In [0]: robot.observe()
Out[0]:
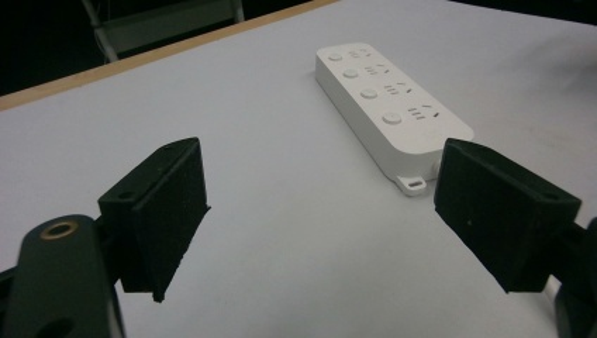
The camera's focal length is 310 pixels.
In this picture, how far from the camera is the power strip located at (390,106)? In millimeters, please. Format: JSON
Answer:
{"answer_mm": 263}
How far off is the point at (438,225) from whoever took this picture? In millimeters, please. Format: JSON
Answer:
{"answer_mm": 207}
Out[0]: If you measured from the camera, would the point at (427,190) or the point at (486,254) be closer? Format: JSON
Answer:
{"answer": "point at (486,254)"}
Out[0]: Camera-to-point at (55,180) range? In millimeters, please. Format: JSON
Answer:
{"answer_mm": 263}
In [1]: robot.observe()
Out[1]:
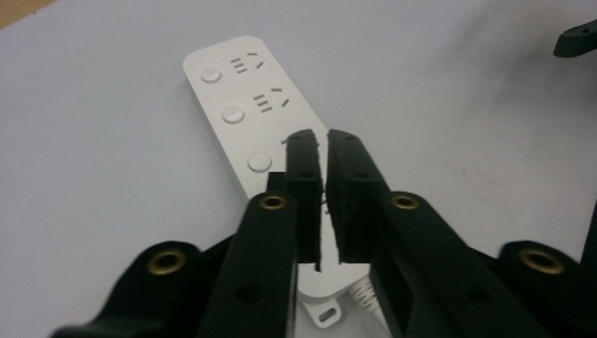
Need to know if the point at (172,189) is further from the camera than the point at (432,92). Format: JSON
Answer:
{"answer": false}
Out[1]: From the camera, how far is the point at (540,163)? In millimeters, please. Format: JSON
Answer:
{"answer_mm": 233}
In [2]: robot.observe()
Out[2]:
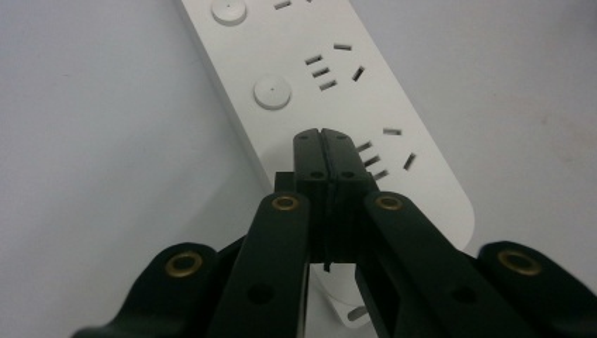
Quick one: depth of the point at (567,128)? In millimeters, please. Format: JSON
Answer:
{"answer_mm": 168}
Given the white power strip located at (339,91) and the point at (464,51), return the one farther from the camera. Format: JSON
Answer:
{"answer": "point at (464,51)"}
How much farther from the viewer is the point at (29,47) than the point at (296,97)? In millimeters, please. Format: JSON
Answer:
{"answer_mm": 27}
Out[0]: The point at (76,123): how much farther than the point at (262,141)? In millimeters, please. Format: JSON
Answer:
{"answer_mm": 45}
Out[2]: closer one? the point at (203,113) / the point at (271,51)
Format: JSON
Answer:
{"answer": "point at (271,51)"}
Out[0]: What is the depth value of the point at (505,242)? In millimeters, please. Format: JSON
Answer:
{"answer_mm": 76}
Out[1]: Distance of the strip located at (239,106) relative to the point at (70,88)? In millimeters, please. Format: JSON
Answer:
{"answer_mm": 164}
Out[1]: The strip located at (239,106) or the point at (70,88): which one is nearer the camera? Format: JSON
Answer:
{"answer": "strip located at (239,106)"}
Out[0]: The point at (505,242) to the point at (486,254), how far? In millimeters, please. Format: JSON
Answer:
{"answer_mm": 8}
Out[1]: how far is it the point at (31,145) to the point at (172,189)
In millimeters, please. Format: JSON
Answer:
{"answer_mm": 120}
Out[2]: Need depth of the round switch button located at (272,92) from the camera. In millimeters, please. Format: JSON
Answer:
{"answer_mm": 122}
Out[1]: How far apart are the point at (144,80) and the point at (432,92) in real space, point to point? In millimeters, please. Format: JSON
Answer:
{"answer_mm": 252}
